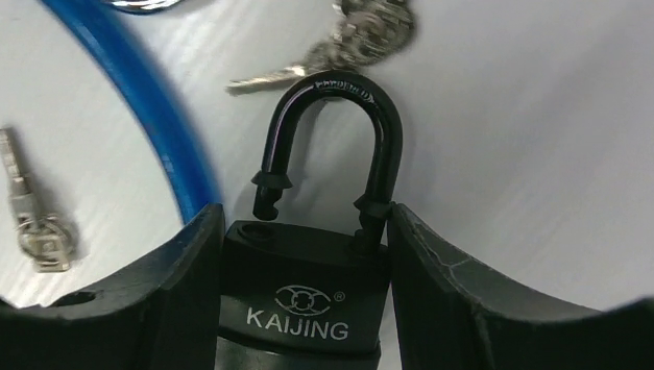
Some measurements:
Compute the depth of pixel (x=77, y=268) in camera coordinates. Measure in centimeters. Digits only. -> 17.8
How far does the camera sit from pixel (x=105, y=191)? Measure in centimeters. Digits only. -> 16.6
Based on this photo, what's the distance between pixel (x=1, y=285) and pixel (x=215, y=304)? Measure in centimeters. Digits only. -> 12.4
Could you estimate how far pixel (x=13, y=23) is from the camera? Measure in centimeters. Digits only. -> 14.8
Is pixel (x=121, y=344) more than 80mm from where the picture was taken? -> Nope.
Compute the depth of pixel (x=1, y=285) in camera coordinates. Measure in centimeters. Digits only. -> 18.5
